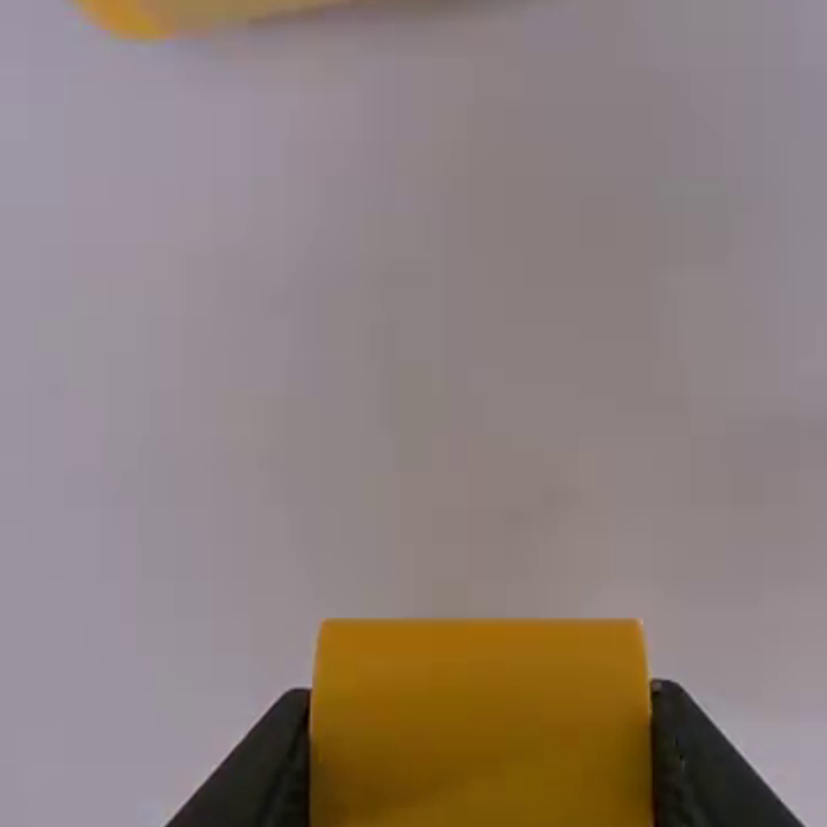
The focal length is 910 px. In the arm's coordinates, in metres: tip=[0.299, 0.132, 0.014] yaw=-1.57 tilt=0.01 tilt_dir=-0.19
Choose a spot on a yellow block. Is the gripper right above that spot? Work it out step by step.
Yellow block: pixel (481, 768)
Where the gripper would land: (478, 738)
Gap right in the picture ≈ 0.000 m
Gap up in the picture ≈ 0.007 m (as if seen from straight overhead; perspective puts the point's pixel below the landing spot)
Picture right, in the arm's axes = (cos(yaw), sin(yaw)) = (cos(-1.57), sin(-1.57)) = (0.001, -1.000)
Picture up, in the arm's axes = (-sin(yaw), cos(yaw)) = (1.000, 0.001)
Move = gap right × picture right + gap up × picture up = 0.000 × (0.001, -1.000) + 0.007 × (1.000, 0.001) = (0.007, 0.000) m
Goal = tip + move = (0.299, 0.132) + (0.007, 0.000) = (0.306, 0.132) m
Length of the move = √(0.007² + 0.000²) = 0.007 m
Lined up (within 0.02 m)? 0.007 < 0.02, so yes
